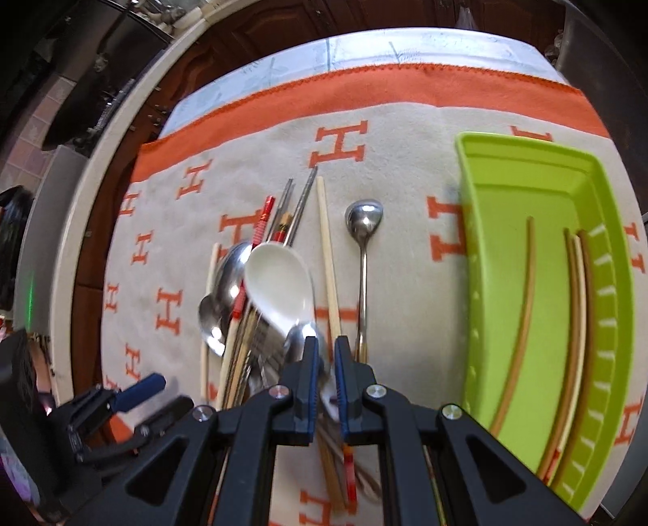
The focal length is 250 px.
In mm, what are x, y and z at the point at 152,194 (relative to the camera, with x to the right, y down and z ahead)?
(-236, -116, 266)

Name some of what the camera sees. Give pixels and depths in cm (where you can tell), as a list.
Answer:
- green tray [470, 243]
- white ceramic spoon [280, 283]: 15.3 cm

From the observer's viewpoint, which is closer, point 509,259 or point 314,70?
point 509,259

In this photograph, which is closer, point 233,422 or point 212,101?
point 233,422

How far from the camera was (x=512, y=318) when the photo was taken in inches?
4.53

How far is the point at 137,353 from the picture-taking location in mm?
221

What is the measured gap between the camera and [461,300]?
0.129 metres

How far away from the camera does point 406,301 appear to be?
140mm

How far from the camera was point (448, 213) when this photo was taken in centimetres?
14.1

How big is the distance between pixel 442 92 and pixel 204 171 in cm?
25.3

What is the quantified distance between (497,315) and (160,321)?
286 millimetres

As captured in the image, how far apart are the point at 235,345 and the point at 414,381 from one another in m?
0.119

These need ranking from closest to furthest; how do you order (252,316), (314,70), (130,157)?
(252,316) < (314,70) < (130,157)

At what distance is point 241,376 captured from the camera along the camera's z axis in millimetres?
154

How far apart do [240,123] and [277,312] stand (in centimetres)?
22.0

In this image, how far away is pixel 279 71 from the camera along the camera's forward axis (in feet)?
0.802

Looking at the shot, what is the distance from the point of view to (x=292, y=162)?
189 mm

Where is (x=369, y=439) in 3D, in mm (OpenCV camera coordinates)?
(14, 53, 68)
